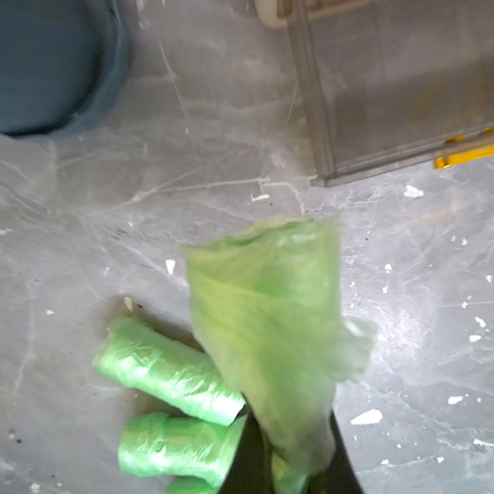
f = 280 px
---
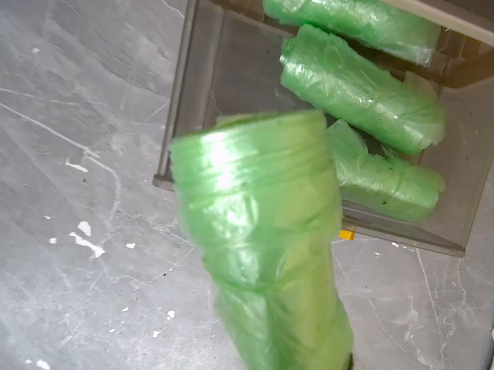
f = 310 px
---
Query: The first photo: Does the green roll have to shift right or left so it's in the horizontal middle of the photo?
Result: right
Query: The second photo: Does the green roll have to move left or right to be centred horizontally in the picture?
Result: left
